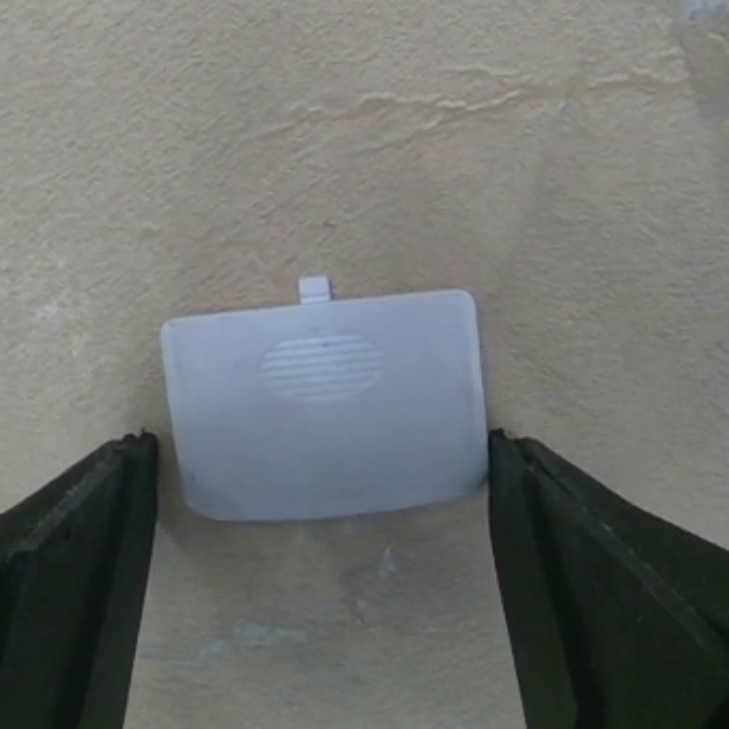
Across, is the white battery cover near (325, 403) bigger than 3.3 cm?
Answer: yes
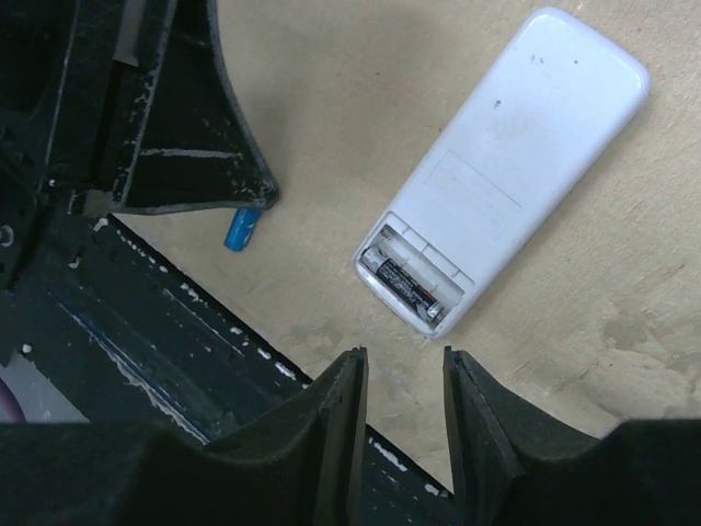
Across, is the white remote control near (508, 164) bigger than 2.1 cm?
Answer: yes
